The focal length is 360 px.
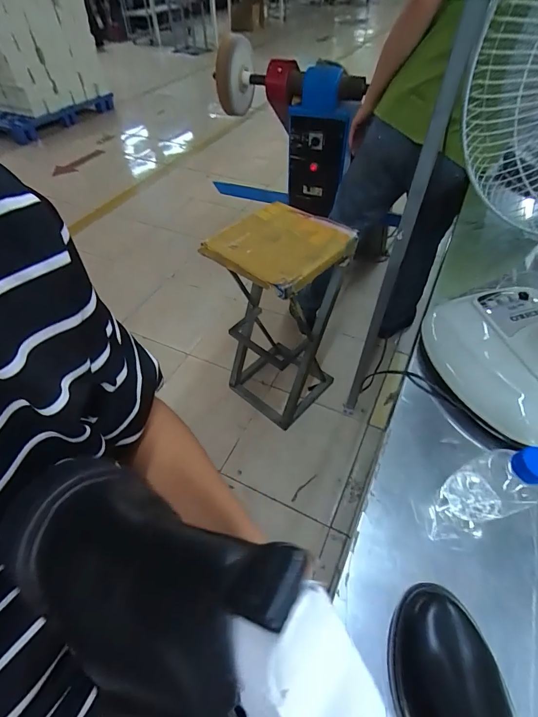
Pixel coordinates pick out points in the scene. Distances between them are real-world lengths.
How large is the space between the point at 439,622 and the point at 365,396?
103.4 cm

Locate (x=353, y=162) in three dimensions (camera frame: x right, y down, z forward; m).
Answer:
(0.261, -0.608, 1.124)

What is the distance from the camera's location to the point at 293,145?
4.535 feet

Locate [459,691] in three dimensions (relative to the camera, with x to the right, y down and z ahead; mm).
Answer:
(135, 237, 258)

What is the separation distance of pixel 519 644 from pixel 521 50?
53.1 cm

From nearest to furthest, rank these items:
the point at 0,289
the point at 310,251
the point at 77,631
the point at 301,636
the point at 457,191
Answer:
the point at 301,636 → the point at 77,631 → the point at 0,289 → the point at 310,251 → the point at 457,191

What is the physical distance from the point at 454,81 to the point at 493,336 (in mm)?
425

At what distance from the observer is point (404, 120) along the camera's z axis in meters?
1.001

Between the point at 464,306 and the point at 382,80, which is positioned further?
the point at 382,80

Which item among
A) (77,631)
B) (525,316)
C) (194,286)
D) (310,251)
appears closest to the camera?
(77,631)

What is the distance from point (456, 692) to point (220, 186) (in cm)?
186.6

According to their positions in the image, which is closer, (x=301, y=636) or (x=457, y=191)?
(x=301, y=636)

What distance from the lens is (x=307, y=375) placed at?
1.384 m

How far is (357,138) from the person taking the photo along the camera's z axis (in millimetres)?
1146

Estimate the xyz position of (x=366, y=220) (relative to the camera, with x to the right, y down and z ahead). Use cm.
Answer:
(32.0, -45.3, 119.0)

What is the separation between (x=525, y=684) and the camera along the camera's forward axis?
0.311 m

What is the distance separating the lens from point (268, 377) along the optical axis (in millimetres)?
1435

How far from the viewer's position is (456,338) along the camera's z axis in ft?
1.701

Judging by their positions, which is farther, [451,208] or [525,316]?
[451,208]

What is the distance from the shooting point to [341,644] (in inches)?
4.11

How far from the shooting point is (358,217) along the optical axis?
1.179 m

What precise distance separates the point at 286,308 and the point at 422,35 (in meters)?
0.988

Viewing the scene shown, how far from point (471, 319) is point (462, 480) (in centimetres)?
23.8
